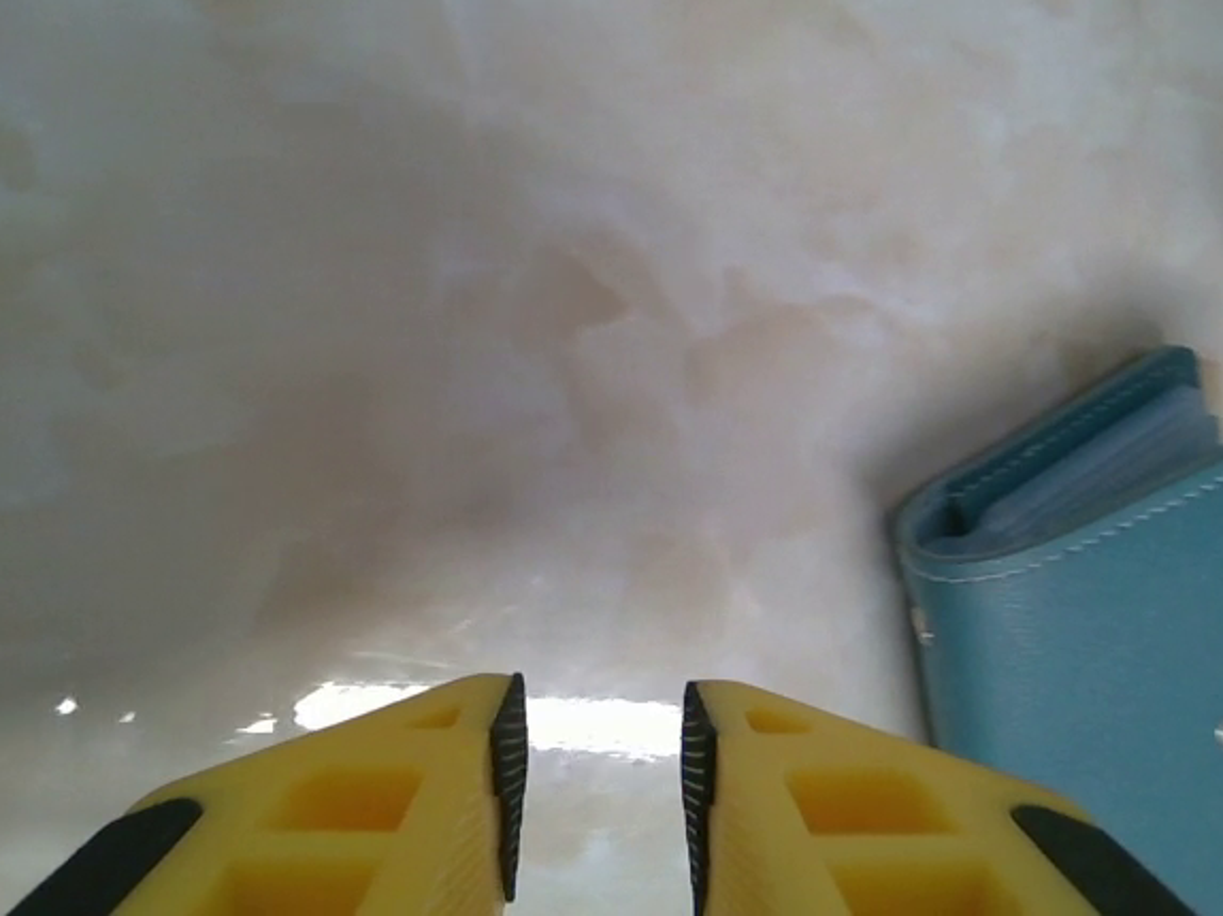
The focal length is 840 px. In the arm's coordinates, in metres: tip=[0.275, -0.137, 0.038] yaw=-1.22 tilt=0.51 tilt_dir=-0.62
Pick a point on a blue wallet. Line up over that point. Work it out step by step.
Blue wallet: at (1098, 569)
Going straight down, the gripper lands at: (526, 625)
Error right in the picture ≈ 0.080 m
Error up in the picture ≈ 0.006 m
Picture right, in the arm's axes = (cos(yaw), sin(yaw)) = (cos(-1.22), sin(-1.22)) = (0.344, -0.939)
Picture up, in the arm's axes = (-sin(yaw), cos(yaw)) = (0.939, 0.344)
Move = error right × picture right + error up × picture up = 0.080 × (0.344, -0.939) + 0.006 × (0.939, 0.344) = (0.033, -0.073) m
New position = tip + move = (0.275, -0.137) + (0.033, -0.073) = (0.308, -0.210) m
Distance to move = √(0.033² + (-0.073)²) = 0.080 m
Lined up already (within 0.02 m)? 0.080 ≥ 0.02, so no
